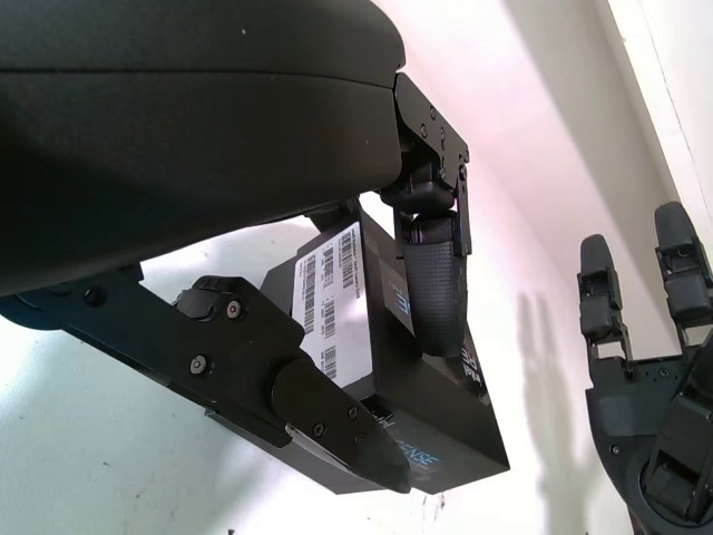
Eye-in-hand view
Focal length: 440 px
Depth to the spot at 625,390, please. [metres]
0.28
